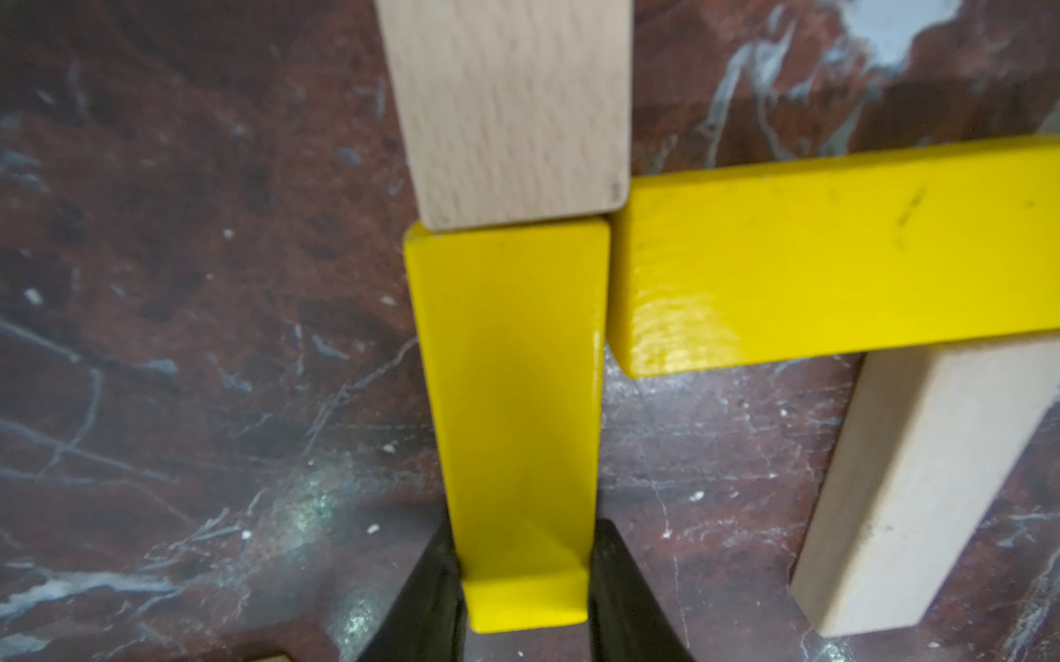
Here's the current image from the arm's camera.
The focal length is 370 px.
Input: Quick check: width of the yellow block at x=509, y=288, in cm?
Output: 2.9 cm
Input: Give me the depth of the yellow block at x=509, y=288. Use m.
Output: 0.055 m
